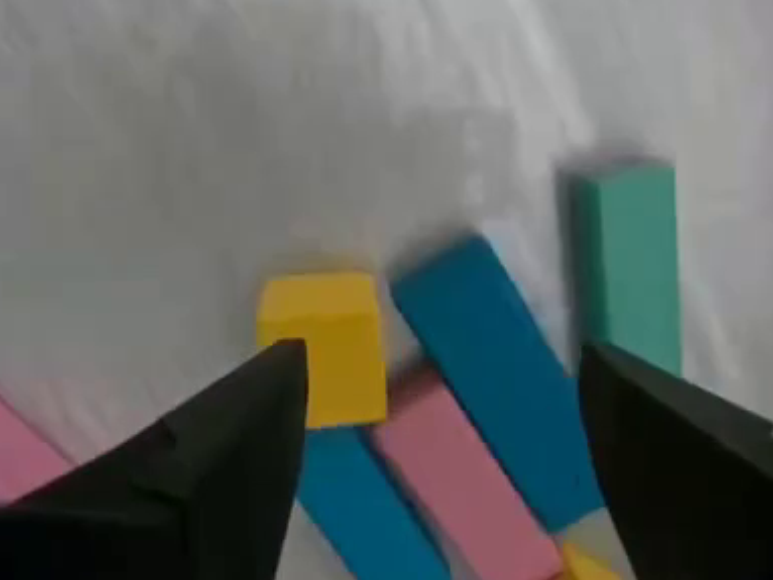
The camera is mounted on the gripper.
Viewing this photo upside down, on which side of the yellow block near (319, 310) does the blue block near (459, 300) appear: left or right?
[A] left [B] right
A
From the camera's view, would pushing the blue block near (459, 300) on its right side make it slide toward the yellow block near (319, 310)?
[A] yes [B] no
A
